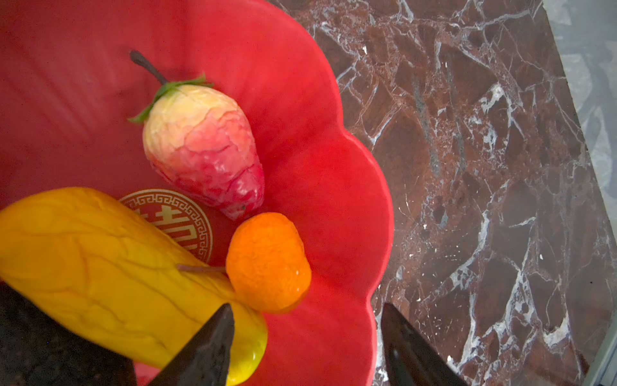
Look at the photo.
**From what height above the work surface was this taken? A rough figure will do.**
The camera is 15 centimeters above the work surface.

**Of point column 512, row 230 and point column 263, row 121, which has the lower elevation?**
The one that's lower is point column 512, row 230.

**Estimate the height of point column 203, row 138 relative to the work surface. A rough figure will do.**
Point column 203, row 138 is 5 centimeters above the work surface.

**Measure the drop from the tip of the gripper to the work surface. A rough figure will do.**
The tool tip's height over the work surface is 6 centimeters.

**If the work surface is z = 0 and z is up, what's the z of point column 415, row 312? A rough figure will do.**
Measured up from the work surface, point column 415, row 312 is at 0 centimeters.

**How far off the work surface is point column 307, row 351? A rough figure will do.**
Point column 307, row 351 is 3 centimeters above the work surface.

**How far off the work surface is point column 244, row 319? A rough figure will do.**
Point column 244, row 319 is 4 centimeters above the work surface.

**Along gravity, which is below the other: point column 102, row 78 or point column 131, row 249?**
Of point column 102, row 78 and point column 131, row 249, point column 102, row 78 is lower.

